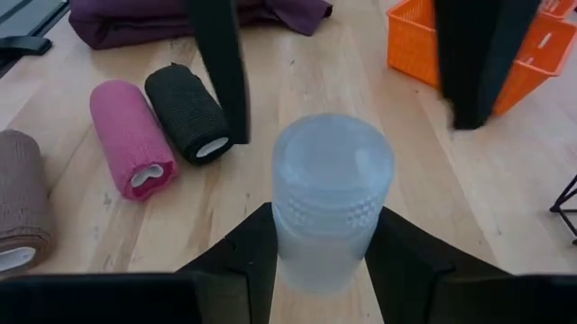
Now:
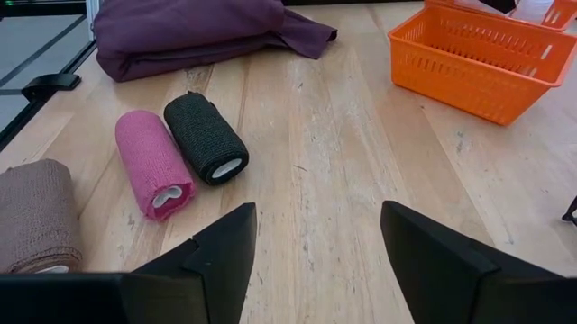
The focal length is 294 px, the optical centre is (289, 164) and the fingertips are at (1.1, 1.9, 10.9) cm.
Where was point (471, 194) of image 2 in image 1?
[462, 184]
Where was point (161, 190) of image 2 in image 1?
[141, 168]
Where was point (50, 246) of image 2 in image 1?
[13, 226]
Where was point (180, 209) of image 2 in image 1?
[161, 189]
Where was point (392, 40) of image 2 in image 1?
[391, 18]
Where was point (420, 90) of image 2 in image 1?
[416, 73]
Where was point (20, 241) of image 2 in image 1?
out of view
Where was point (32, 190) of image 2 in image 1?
out of view
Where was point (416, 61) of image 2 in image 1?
[413, 42]
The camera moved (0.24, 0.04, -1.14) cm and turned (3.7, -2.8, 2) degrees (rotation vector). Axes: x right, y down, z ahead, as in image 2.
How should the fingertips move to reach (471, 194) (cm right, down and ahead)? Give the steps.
Match in image 1: (462, 184)
Lens distortion: small
Without the rotation = (462, 184) rotated by (-3.7, 2.8, -2) degrees = (484, 198)
Parallax in x = 484 - 471 = 13 px
Pixels from centre = 484 - 289 = 195 px
Depth = (focal length * move right - pixels from centre * move ahead) / parallax = (294 * 0.24 - 195 * (-1.14)) / 13 = (70.56 - (-222.3)) / 13 = 292.86 / 13 = 22.5 cm
Right of the camera ~ 14.1 cm
Down from the camera ~ 2.4 cm
From the fingertips = (right, down, depth) - fingertips = (14.1, 2.4, 22.5) - (1.1, 1.9, 10.9) = (13.0, 0.5, 11.6) cm
Is that point where the fingertips would close? no
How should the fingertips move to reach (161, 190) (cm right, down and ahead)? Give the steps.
Match in image 1: (141, 168)
Lens distortion: small
Without the rotation = (141, 168) rotated by (-3.7, 2.8, -2) degrees = (159, 192)
Parallax in x = 159 - 161 = -2 px, too small to triangulate
Depth ~ 20.4 cm
Right of the camera = (x - centre x) * depth / focal length = (161 - 289) * 20.4 / 294 = -8.9 cm
Down from the camera = (y - centre y) * depth / focal length = (190 - 164) * 20.4 / 294 = 1.8 cm
From the fingertips = (right, down, depth) - fingertips = (-8.9, 1.8, 20.4) - (1.1, 1.9, 10.9) = (-10.0, -0.1, 9.5) cm
Is that point where the fingertips would close? no
